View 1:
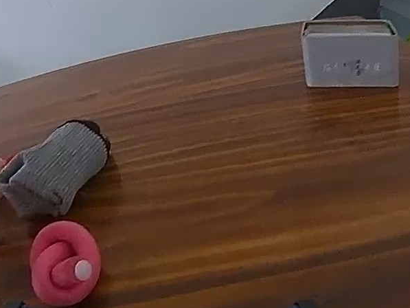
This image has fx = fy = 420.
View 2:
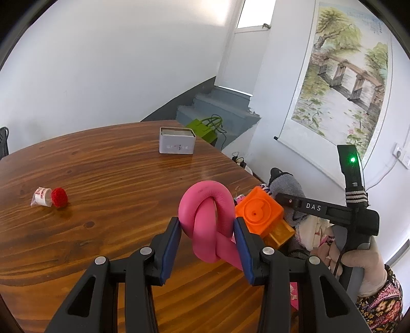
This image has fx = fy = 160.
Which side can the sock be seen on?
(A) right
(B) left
(A) right
